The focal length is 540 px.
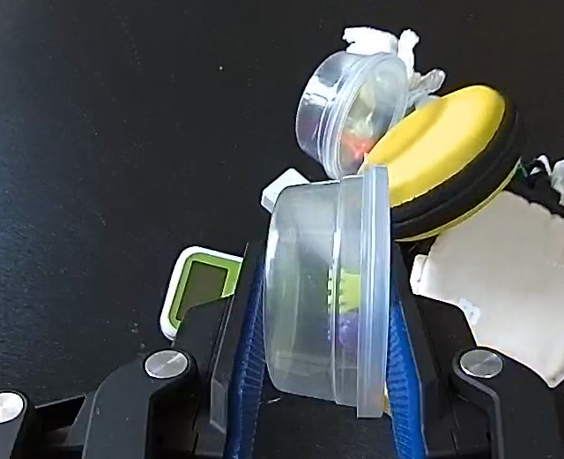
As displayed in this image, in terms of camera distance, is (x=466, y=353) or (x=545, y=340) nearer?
(x=466, y=353)

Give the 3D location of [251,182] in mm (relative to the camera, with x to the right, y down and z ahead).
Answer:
(-14, -21, 242)

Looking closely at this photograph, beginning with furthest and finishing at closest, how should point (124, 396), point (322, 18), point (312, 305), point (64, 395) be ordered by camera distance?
point (322, 18) > point (64, 395) > point (312, 305) > point (124, 396)

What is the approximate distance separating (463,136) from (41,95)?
0.201m

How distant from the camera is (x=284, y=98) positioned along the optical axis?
268 mm

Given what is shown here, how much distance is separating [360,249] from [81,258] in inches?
5.91

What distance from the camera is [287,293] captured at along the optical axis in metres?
0.106

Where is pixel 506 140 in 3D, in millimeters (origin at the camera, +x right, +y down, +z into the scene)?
(81, -30, 182)

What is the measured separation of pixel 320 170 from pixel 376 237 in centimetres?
15.0

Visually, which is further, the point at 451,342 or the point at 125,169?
the point at 125,169

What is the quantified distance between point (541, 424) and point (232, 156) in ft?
0.654

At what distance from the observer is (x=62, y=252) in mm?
214

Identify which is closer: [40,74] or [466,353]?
[466,353]

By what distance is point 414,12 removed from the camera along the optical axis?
31.5 cm

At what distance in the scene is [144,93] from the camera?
0.848 ft

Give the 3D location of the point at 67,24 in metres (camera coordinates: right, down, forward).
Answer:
(-0.125, -0.111, 0.276)

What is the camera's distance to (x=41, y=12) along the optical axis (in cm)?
27.7

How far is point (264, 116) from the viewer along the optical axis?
0.854 ft

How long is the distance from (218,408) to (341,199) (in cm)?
5.6

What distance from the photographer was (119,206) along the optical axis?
0.748 feet

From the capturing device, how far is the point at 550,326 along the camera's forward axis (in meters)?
0.196

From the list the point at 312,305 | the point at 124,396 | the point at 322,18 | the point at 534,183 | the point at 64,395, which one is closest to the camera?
the point at 124,396

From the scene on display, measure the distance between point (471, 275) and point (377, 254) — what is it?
0.387 ft
